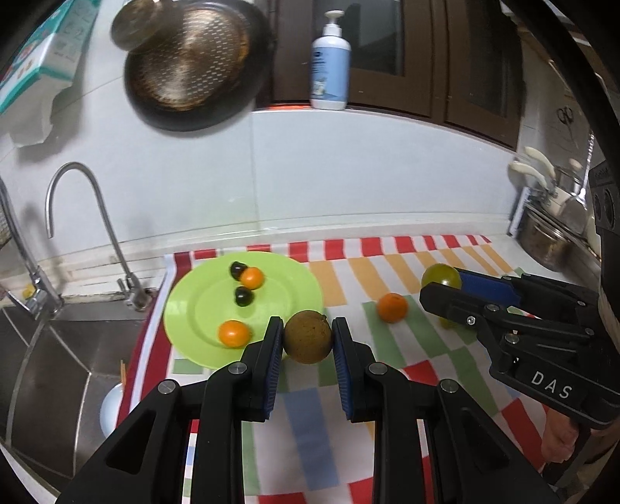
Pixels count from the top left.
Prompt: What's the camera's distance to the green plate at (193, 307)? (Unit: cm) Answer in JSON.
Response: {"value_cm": 30.8}

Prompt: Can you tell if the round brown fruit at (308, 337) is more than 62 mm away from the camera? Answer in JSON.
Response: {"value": true}

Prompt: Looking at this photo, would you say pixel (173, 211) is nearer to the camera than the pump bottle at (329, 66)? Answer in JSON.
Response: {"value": false}

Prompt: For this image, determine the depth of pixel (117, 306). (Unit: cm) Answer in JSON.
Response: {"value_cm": 32.4}

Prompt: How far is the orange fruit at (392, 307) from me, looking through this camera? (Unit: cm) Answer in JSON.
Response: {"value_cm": 29.0}

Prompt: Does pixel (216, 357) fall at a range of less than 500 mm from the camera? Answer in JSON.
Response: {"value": true}

